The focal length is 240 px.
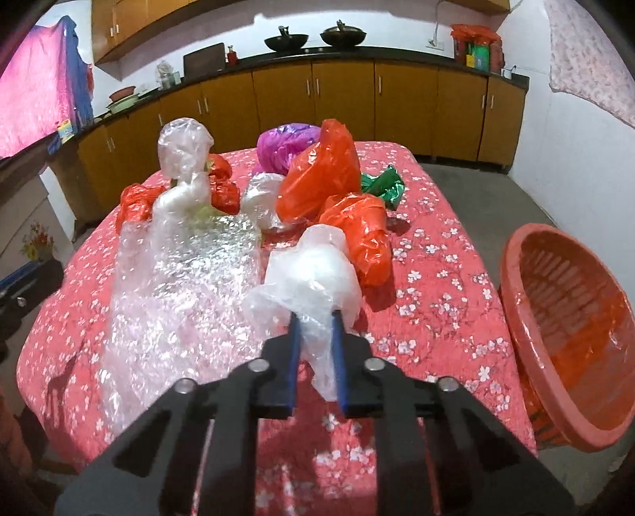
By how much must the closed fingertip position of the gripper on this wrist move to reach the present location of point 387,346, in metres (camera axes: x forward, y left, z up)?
(0.010, -0.043, -0.017)

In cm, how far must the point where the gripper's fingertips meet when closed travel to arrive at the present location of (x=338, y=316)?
2.5

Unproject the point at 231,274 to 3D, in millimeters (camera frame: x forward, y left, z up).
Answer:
(147, 53, -9)

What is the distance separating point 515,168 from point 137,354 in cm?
219.1

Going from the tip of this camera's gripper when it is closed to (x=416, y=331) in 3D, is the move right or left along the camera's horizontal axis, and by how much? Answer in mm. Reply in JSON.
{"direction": "right", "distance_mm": 64}

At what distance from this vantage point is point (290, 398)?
0.067m

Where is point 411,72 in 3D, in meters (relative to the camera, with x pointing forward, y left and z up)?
(1.081, -0.581, 1.142)

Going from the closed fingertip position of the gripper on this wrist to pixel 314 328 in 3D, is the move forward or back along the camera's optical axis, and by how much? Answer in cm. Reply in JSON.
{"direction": "back", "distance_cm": 2.1}

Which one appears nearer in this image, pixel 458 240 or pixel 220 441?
pixel 220 441

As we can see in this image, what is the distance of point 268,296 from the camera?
12.0cm

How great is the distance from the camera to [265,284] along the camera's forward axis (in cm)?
12.6

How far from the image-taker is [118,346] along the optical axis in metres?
0.104

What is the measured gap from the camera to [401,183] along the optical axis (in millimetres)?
198

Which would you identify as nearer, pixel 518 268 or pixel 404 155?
pixel 518 268

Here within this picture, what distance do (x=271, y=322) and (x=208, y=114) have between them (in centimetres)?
176.8

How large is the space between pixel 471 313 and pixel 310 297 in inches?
4.75

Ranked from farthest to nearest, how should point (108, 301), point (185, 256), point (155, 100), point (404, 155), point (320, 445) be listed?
point (155, 100), point (404, 155), point (108, 301), point (185, 256), point (320, 445)

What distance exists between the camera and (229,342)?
0.120 meters

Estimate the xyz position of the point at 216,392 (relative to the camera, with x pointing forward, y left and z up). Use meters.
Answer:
(0.067, 0.033, -0.044)

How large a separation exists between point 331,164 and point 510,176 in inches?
81.31

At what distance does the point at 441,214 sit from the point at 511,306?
0.131 meters

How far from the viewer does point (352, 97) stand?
1.255 metres

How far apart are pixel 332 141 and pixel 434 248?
0.125 metres

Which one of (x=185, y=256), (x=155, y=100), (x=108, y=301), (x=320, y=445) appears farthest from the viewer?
(x=155, y=100)

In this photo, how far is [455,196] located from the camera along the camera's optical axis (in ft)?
3.927

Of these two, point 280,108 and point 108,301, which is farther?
point 280,108

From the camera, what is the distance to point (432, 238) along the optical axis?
0.208 meters
